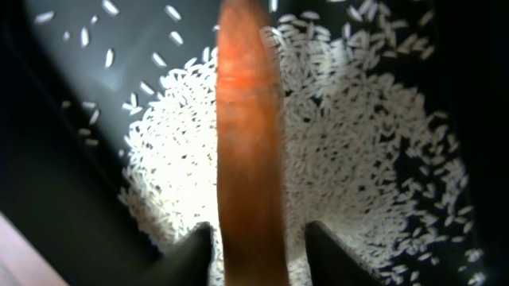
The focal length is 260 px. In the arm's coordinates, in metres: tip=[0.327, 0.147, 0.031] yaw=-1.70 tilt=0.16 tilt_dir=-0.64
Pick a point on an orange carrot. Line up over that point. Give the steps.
Orange carrot: at (247, 143)
Spot straight below the gripper: (253, 234)
Offset right in the picture ≈ -0.002 m
Offset up in the picture ≈ 0.032 m
Picture right, in the arm's axes = (cos(yaw), sin(yaw)) = (cos(-1.70), sin(-1.70)) = (-0.129, -0.992)
Picture up, in the arm's axes = (-sin(yaw), cos(yaw)) = (0.992, -0.129)
Move = offset right * picture right + offset up * picture up = -0.002 * (-0.129, -0.992) + 0.032 * (0.992, -0.129) = (0.032, -0.002) m
New position = tip + move = (0.327, 0.147) + (0.032, -0.002) = (0.359, 0.145) m
Distance to move = sqrt(0.032^2 + (-0.002)^2) = 0.032 m
Already lined up (within 0.02 m)? 0.032 >= 0.02, so no
